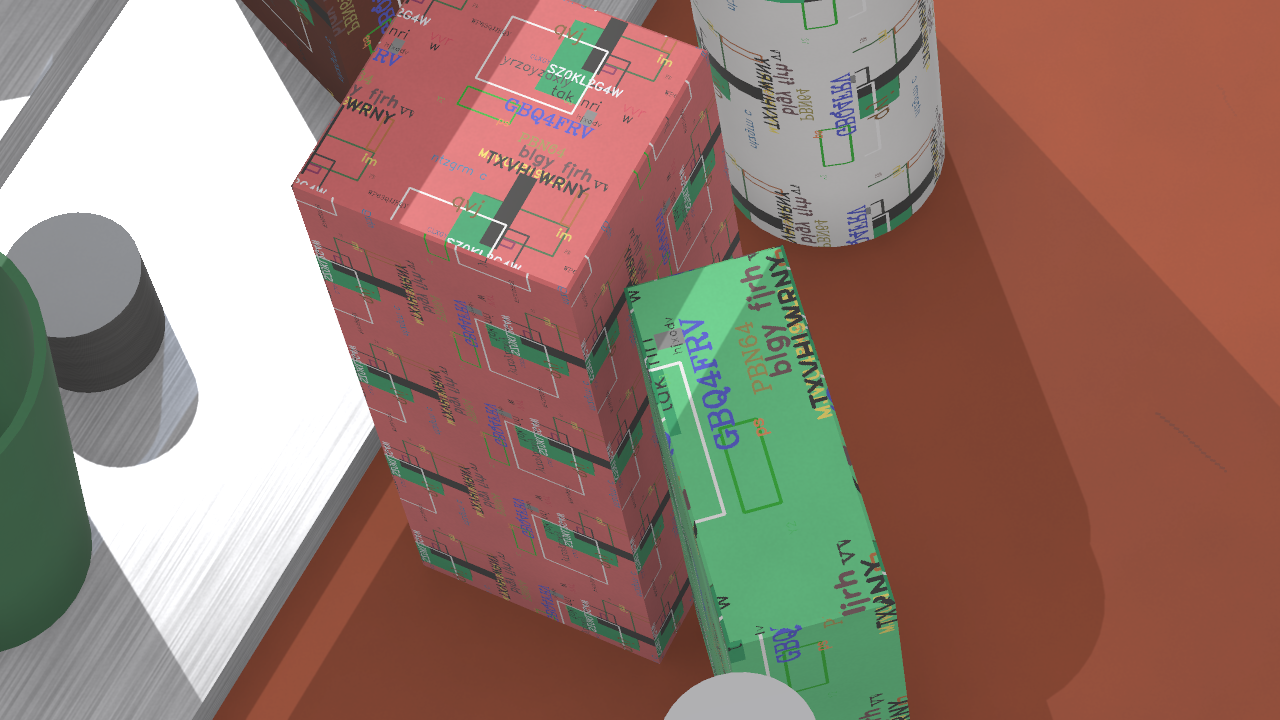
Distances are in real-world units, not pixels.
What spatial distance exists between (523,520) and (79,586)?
13.5 centimetres

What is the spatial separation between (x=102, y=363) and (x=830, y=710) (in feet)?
0.91

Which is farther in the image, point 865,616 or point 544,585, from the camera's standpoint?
point 544,585

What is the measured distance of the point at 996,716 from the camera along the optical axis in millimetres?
1080

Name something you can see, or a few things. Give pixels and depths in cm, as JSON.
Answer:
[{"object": "box", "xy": [766, 488], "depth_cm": 92.0}]

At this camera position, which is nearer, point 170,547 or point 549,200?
point 549,200

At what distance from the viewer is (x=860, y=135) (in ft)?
3.61

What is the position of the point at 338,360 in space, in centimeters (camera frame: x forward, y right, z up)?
(113.9, -8.3, 0.0)

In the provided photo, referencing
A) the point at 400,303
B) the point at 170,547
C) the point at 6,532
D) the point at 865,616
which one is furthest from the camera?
the point at 170,547

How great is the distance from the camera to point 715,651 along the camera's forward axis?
101.3cm

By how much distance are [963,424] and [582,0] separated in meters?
0.17

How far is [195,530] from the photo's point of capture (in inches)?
44.04

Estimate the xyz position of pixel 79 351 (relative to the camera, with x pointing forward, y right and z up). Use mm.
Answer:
(1123, -152, 2)

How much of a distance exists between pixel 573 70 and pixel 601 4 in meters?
0.24

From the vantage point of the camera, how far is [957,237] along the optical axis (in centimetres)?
115.1

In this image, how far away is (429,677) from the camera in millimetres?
1103

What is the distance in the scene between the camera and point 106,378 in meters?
1.14

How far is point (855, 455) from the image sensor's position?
112.1 cm
